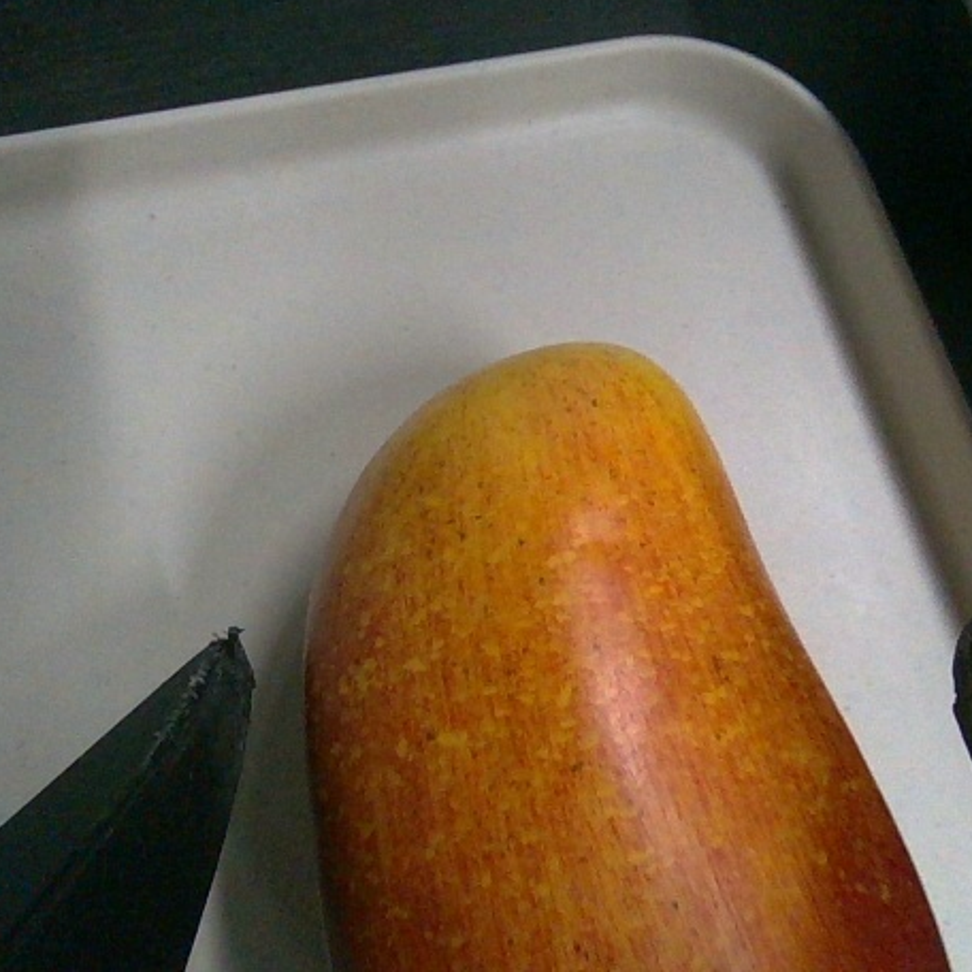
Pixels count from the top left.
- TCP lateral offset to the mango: left: 3 millimeters
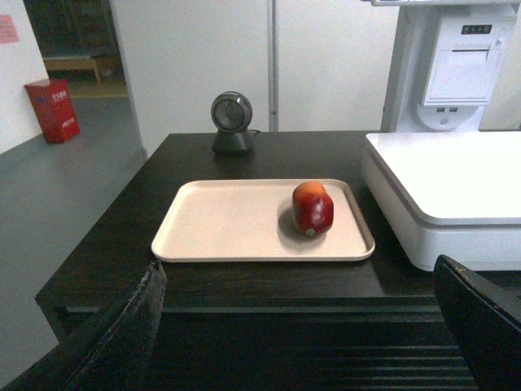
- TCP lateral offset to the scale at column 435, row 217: right: 171 millimeters
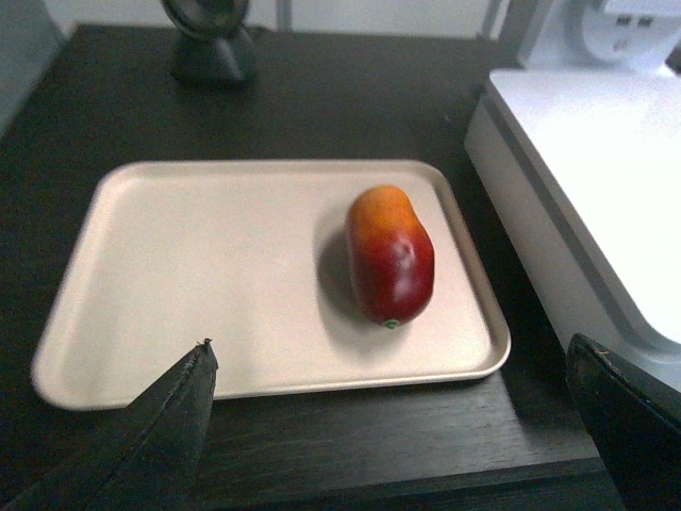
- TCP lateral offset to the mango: right: 17 millimeters
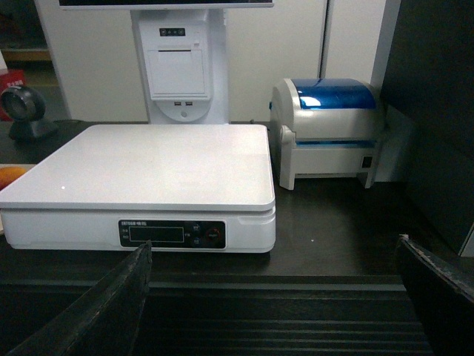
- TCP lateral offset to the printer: right: 123 millimeters
